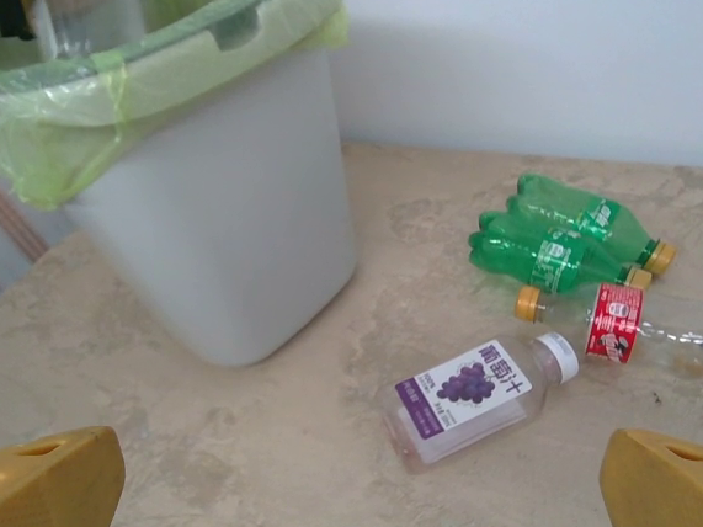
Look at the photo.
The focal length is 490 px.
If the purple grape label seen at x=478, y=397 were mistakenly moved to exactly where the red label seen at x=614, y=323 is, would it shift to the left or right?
right
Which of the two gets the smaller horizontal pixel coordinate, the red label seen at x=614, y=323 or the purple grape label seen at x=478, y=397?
the purple grape label
